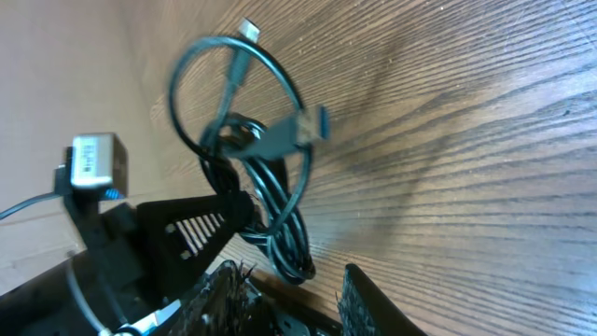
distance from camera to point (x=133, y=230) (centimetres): 18.1
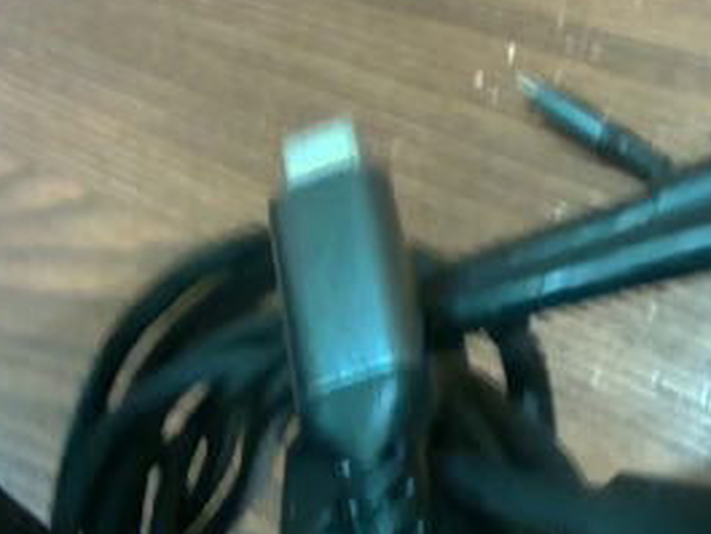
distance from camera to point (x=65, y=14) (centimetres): 32.3
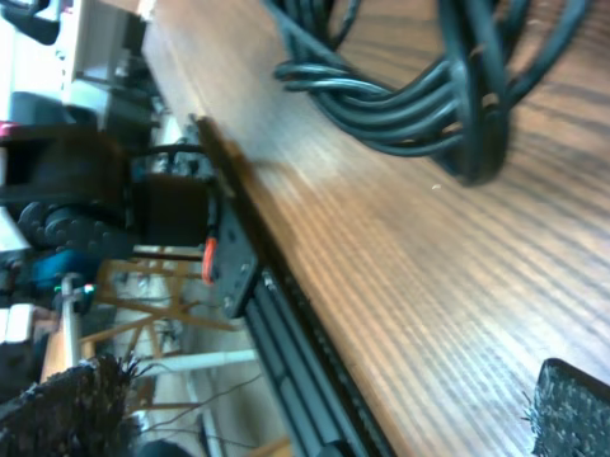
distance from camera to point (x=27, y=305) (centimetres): 155.0
